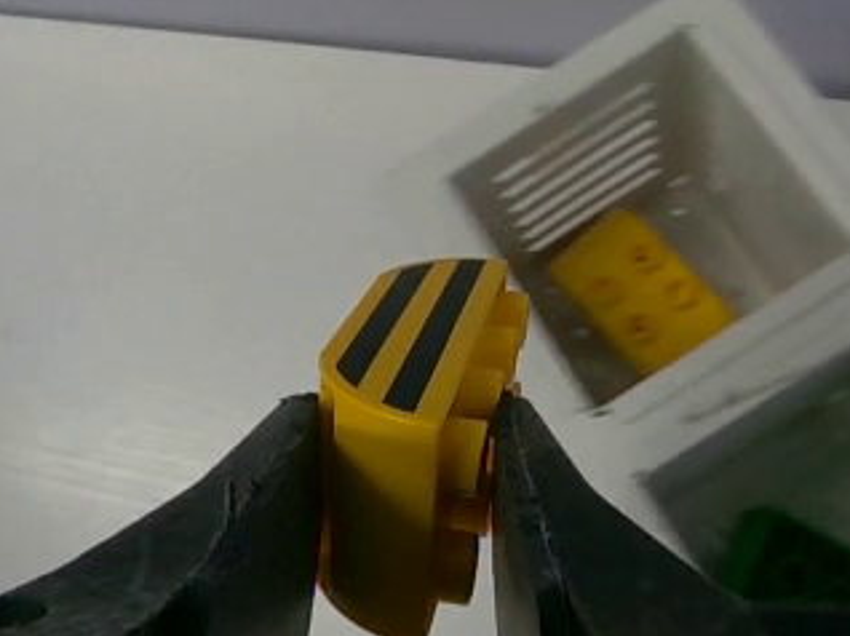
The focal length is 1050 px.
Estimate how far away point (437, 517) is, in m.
0.129
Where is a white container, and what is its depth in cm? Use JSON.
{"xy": [787, 404], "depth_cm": 25.1}
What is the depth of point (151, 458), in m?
0.420
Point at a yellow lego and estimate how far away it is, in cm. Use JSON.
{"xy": [621, 271], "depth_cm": 33.4}
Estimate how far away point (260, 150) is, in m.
0.448
